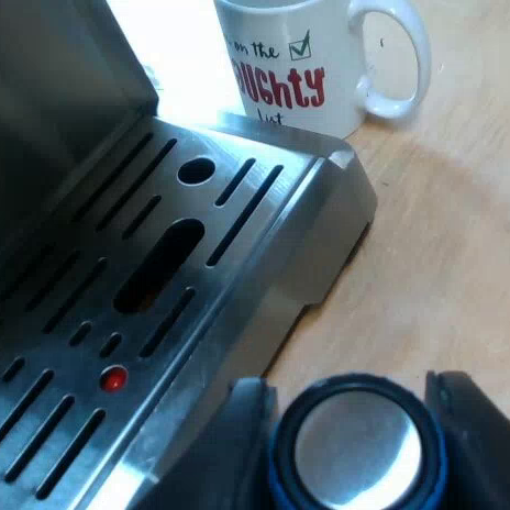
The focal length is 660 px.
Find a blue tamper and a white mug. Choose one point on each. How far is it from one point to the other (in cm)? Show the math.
Blue tamper: at (357, 451), depth ≈ 9.7 cm
White mug: at (300, 66), depth ≈ 36.7 cm
Offset in the image plane ≈ 14.4 cm
Depth offset = 36.7 - 9.7 = 27.0 cm
Total distance = √(offset in the image plane² + depth offset²) = √(14.4² + 27.0²) = 30.6 cm
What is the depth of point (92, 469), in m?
0.24
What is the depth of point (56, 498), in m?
0.23
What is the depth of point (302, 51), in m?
0.36
